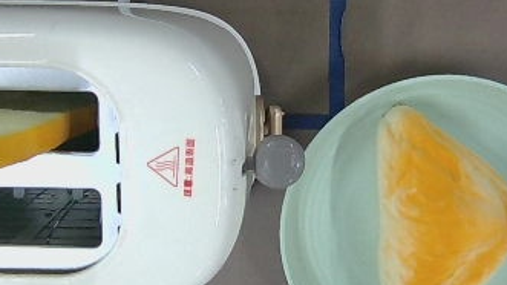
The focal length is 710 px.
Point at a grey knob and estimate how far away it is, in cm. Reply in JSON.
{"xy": [278, 155], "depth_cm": 31.6}
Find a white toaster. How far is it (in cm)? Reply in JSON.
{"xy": [124, 216], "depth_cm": 30.0}
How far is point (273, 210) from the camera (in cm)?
46.3
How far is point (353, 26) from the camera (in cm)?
43.9
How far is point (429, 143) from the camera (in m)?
0.415
